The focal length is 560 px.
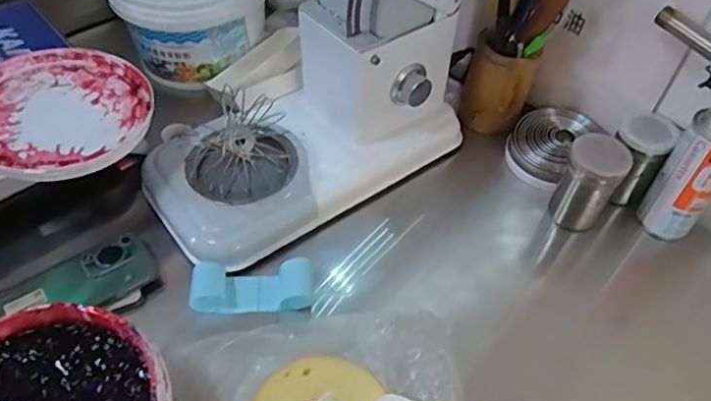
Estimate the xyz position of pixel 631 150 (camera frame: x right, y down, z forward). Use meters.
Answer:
(0.333, -0.060, 0.673)

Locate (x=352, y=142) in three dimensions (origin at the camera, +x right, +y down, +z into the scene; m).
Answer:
(-0.005, -0.076, 0.725)

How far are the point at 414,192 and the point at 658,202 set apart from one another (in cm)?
42.4

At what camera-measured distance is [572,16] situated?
2.354 ft

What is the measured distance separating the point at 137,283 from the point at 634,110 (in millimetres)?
636

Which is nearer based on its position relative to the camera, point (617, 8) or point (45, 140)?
point (45, 140)

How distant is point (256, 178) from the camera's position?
70.0 cm

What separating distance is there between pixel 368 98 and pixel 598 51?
0.30 m

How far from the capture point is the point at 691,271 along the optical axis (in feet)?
2.52

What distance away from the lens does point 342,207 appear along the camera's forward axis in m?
0.70

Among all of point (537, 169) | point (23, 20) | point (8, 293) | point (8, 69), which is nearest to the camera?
point (8, 293)

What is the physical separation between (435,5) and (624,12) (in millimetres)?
230

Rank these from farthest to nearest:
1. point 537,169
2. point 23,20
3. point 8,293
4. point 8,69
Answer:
point 23,20 > point 537,169 > point 8,69 > point 8,293

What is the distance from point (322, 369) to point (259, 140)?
0.30 meters

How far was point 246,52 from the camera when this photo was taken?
2.823 feet

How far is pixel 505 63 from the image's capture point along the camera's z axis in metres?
0.73

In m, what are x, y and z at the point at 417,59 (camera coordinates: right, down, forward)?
(0.077, -0.175, 0.694)

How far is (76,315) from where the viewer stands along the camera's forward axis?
50.3 cm

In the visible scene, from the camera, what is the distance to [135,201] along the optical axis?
77.8 cm

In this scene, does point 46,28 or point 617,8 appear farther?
point 46,28

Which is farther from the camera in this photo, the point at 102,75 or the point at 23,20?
the point at 23,20

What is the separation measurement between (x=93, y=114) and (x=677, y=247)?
30.39 inches

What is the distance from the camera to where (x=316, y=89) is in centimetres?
75.3
